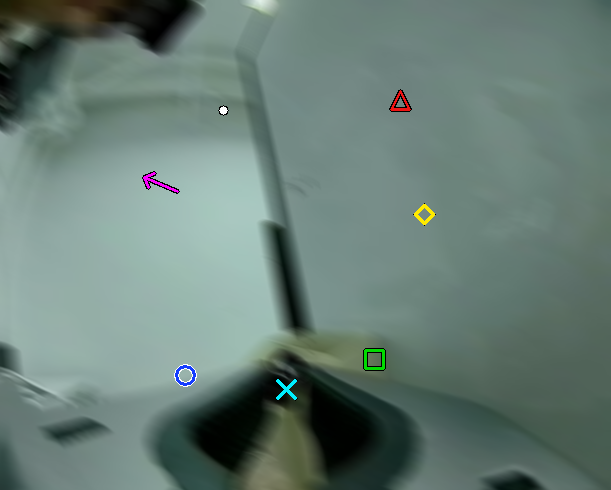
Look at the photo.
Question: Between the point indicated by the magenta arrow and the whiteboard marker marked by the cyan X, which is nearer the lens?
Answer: the whiteboard marker marked by the cyan X

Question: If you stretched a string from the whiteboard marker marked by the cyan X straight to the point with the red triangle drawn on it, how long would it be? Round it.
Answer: 21 centimeters

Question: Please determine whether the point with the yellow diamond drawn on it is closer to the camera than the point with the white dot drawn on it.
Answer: yes

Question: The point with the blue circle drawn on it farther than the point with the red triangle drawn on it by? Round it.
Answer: 94 centimeters

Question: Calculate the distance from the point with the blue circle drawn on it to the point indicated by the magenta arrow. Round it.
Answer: 168 centimeters

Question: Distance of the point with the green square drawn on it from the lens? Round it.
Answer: 16 centimeters

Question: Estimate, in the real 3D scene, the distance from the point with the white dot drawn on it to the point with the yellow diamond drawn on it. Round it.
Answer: 263 centimeters

